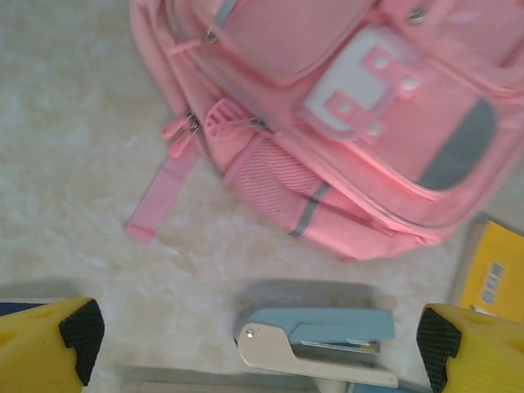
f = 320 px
How far forward must the end effector still travel before its fingertips draw even with the zip pulls near (180, 145)?
9.3 in.
The zip pulls near (180, 145) — left of the gripper or not?
Yes.
